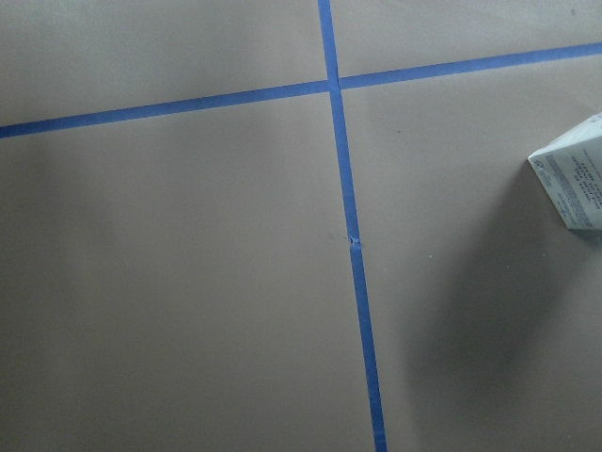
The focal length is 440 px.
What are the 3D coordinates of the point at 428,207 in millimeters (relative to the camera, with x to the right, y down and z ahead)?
(107, -18, 368)

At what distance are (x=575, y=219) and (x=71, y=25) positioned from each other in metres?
0.447

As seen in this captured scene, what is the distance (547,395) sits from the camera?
36.9cm

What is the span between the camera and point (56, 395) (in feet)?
1.247

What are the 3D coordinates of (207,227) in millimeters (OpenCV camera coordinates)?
(-80, -1, 374)

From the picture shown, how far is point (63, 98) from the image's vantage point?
0.374m

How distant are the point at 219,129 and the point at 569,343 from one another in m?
0.346

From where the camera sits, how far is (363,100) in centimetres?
36.8

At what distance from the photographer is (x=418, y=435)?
1.223 feet

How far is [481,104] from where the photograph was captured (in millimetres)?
365

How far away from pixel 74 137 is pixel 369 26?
26.7 cm

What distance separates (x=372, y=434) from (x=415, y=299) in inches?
4.76

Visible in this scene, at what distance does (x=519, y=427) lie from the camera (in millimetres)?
370

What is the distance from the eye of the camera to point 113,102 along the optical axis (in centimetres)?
37.3

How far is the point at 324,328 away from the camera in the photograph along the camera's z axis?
1.224 ft

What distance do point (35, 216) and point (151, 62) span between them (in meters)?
0.166

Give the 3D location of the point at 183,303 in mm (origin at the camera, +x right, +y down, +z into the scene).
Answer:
(-101, 64, 376)

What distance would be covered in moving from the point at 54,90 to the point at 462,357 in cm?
41.6
